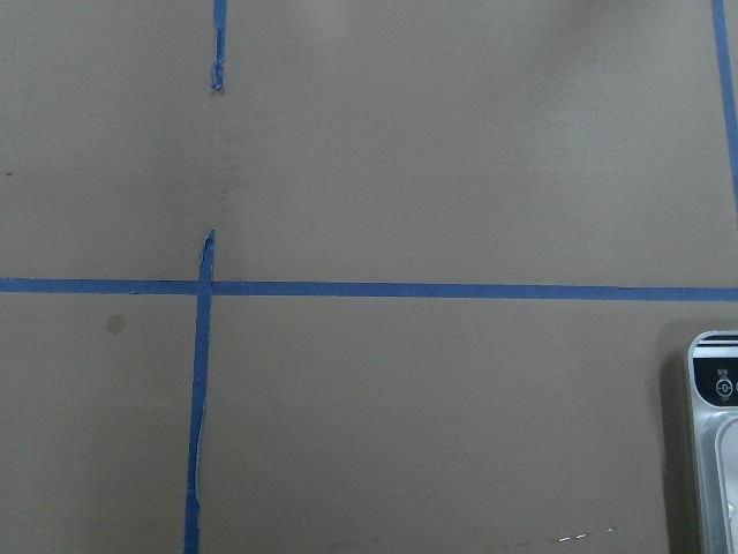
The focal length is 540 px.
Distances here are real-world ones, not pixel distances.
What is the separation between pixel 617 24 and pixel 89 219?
0.430 meters

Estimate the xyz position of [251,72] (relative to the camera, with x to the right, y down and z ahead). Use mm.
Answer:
(-89, -157, 405)

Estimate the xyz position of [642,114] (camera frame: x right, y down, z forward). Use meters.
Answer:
(0.212, -0.128, 0.415)

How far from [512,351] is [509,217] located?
9.8cm

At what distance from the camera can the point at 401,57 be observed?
16.24 inches

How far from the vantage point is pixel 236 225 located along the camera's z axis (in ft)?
1.270

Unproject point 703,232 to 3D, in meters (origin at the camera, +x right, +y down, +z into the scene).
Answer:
(0.252, -0.036, 0.403)

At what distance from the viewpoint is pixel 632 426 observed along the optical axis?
0.379m

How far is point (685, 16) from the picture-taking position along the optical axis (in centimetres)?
42.9

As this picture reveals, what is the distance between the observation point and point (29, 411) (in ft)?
1.184

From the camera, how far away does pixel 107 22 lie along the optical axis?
405 mm

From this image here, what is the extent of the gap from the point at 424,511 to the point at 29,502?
0.861 feet

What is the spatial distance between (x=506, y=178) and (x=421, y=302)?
4.52 inches

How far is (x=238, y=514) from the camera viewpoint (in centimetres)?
35.7

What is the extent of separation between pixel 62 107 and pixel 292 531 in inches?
13.54

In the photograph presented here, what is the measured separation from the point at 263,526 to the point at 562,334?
246mm

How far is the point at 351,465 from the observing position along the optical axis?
366mm

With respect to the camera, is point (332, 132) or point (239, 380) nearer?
point (239, 380)

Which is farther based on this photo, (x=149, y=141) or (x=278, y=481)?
(x=149, y=141)

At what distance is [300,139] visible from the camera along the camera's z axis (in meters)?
0.399

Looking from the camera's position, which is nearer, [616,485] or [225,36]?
[616,485]
